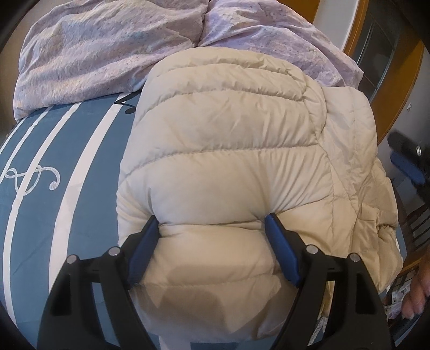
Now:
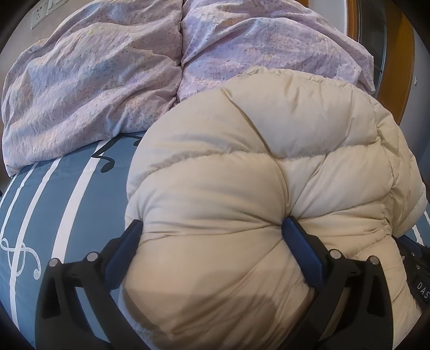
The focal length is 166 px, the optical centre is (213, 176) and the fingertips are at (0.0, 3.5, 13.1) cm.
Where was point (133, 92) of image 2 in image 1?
[159, 60]
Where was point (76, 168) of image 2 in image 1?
[99, 110]
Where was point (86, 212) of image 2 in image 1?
[110, 146]
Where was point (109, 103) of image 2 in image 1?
[139, 65]
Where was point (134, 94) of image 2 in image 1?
[158, 62]
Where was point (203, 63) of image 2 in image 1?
[216, 49]
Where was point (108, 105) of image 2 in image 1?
[137, 66]
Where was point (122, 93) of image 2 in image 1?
[150, 59]
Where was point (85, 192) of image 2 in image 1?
[109, 129]
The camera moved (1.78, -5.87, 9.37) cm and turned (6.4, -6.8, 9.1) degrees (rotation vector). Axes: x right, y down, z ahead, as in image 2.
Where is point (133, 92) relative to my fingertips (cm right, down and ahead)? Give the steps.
Match in image 1: (159, 60)
Lens distortion: too large to triangulate
Depth by eye ~ 23.8 cm
Right of the camera ~ -14.0 cm
Down from the camera ~ -14.6 cm
From the fingertips = (right, down, depth) - fingertips = (-14.0, -14.6, 23.8) - (0.0, 3.5, 13.1) = (-14.0, -18.1, 10.7) cm
Would the fingertips close on that exact spot? no
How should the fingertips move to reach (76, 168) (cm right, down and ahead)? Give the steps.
Match in image 1: (99, 110)
Lens distortion: too large to triangulate
Depth by eye ~ 21.8 cm
Right of the camera ~ -24.4 cm
Down from the camera ~ -1.3 cm
From the fingertips = (right, down, depth) - fingertips = (-24.4, -1.3, 21.8) - (0.0, 3.5, 13.1) = (-24.4, -4.8, 8.7) cm
Would the fingertips close on that exact spot? no
